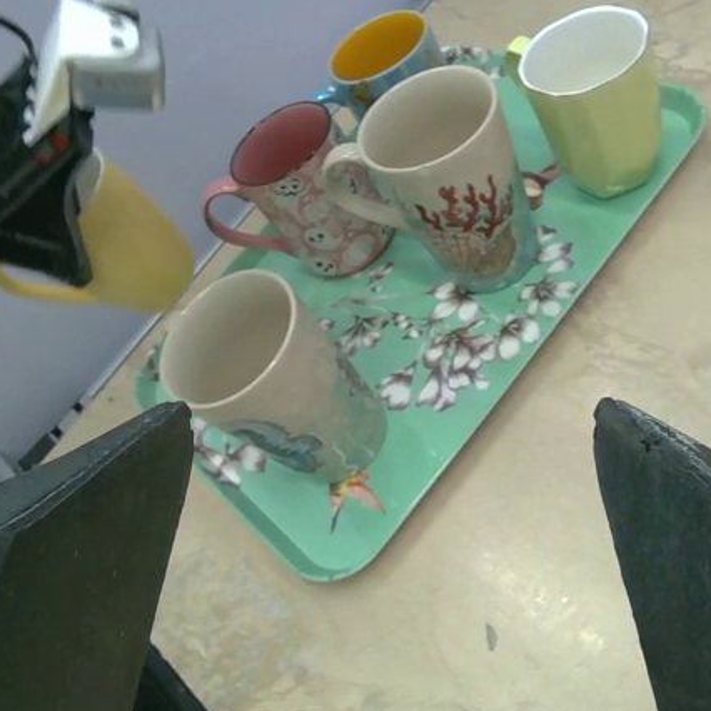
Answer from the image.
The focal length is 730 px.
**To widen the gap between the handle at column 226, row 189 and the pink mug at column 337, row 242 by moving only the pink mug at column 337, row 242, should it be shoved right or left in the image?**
Right.

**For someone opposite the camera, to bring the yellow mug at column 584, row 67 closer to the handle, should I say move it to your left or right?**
Right.

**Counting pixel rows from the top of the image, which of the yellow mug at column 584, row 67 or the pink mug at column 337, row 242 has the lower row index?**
The yellow mug.

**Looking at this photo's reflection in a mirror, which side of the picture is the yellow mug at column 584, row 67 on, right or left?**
Left.

